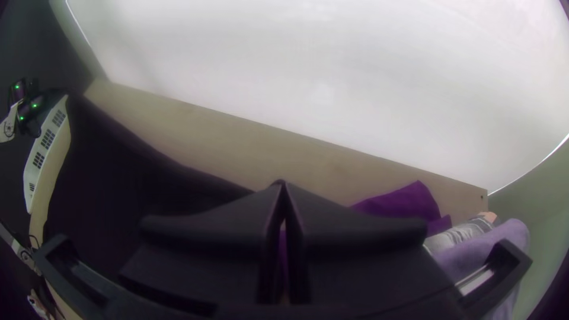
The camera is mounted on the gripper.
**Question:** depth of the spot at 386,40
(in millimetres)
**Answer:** 247

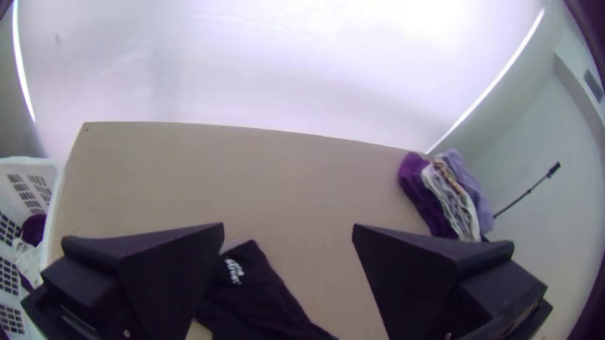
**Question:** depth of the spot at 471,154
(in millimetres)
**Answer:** 988

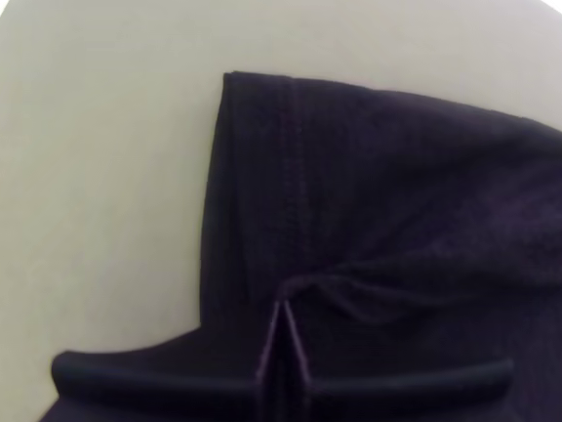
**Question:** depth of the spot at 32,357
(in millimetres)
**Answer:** 118

